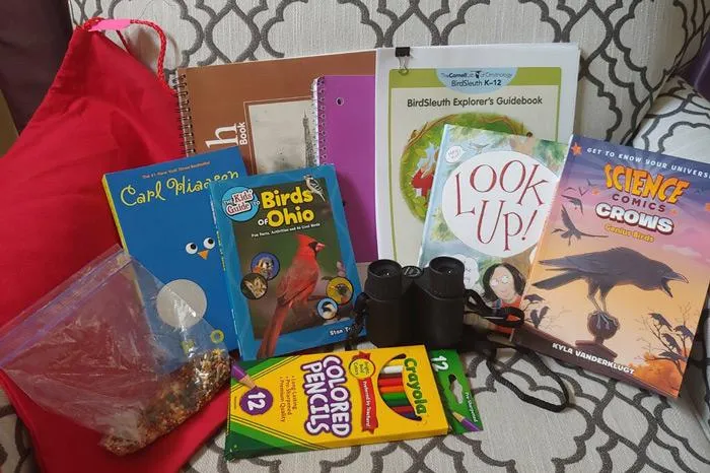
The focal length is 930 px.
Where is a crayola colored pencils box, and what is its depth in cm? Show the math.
Location: (334, 401)
Edges: (230, 415), (435, 389)
Size in the image = √((435 - 230)² + (415 - 389)²) = 207 px
Real size ≈ 19.7 cm
Distance = focal length × real size / size in the image = 930 × 19.7 / 207 = 88.5 cm
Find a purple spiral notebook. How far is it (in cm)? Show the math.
Location: (350, 150)
Edges: (338, 75), (366, 260)
Size in the image = √((366 - 338)² + (260 - 75)²) = 187 px
Real size ≈ 20.2 cm
Distance = focal length × real size / size in the image = 930 × 20.2 / 187 = 100.5 cm
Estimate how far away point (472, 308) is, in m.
0.962
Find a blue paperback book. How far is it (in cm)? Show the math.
Location: (179, 230)
Edges: (158, 165), (215, 342)
Size in the image = √((215 - 158)² + (342 - 165)²) = 186 px
Real size ≈ 19.1 cm
Distance = focal length × real size / size in the image = 930 × 19.1 / 186 = 95.5 cm
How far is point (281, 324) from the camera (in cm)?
95.9
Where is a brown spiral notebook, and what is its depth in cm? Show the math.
Location: (260, 108)
Edges: (181, 126), (373, 73)
Size in the image = √((373 - 181)² + (126 - 73)²) = 199 px
Real size ≈ 21.3 cm
Distance = focal length × real size / size in the image = 930 × 21.3 / 199 = 99.5 cm
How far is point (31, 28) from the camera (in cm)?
104.7
